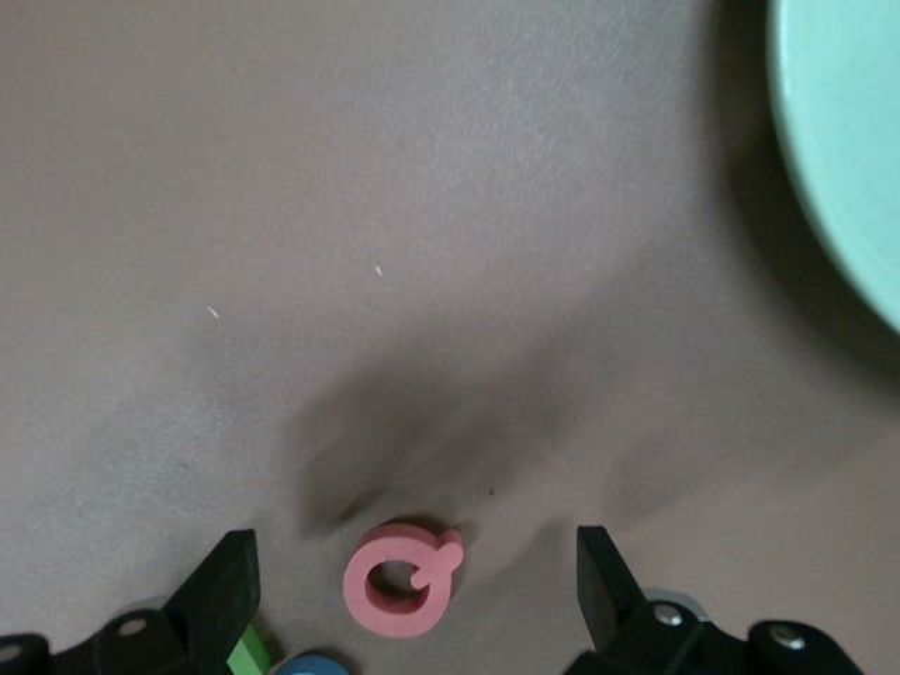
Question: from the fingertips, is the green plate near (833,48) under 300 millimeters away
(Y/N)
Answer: Y

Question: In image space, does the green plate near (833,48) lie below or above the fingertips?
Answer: above

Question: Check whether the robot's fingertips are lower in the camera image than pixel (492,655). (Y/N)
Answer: N

